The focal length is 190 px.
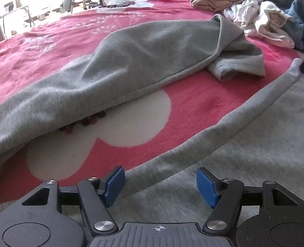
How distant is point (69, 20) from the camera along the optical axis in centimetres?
49.7

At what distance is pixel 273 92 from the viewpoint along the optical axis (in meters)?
0.244

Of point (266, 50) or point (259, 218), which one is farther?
point (266, 50)

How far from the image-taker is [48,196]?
8.4 cm

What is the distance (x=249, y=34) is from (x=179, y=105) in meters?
0.364

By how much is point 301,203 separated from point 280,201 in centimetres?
1.4

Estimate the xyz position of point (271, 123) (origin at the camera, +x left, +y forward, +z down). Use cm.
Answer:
(-15.7, 21.8, -0.1)

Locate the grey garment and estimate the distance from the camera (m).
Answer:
(248,162), 0.181 m

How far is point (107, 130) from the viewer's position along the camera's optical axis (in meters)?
0.217

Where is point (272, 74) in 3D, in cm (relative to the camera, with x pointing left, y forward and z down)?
(-22.6, 30.1, -9.4)

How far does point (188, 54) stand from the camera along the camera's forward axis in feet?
0.933

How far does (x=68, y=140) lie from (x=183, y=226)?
0.598ft

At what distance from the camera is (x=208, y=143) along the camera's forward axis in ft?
0.634

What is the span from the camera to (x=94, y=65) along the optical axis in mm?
253

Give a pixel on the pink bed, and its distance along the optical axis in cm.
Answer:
[32, 55], 37.0 cm

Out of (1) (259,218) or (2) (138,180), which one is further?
(2) (138,180)

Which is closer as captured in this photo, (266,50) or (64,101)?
(64,101)

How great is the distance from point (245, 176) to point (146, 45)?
0.747 feet

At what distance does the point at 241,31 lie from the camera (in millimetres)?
325
